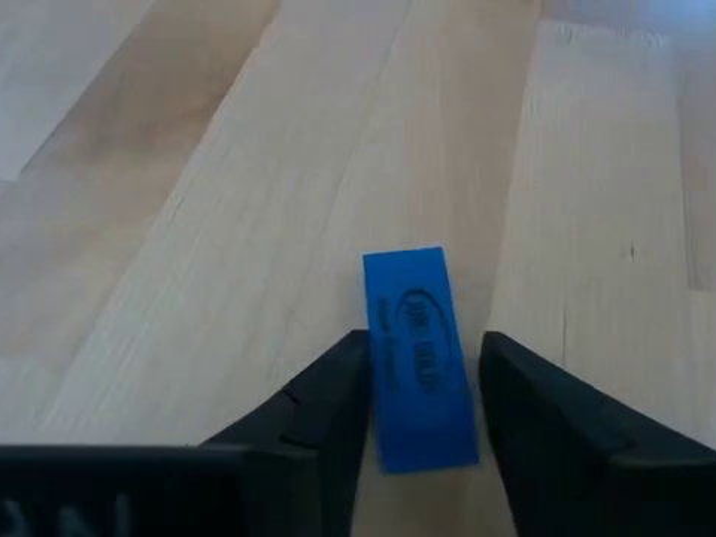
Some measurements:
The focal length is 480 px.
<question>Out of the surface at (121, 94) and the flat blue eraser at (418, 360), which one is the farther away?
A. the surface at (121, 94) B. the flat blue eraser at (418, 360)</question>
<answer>A.</answer>
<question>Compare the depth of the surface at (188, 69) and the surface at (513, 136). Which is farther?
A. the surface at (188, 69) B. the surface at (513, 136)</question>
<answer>A.</answer>
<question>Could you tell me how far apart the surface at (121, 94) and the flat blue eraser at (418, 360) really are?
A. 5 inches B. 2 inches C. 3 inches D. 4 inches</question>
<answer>A.</answer>
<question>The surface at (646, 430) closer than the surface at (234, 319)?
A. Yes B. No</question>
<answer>A.</answer>
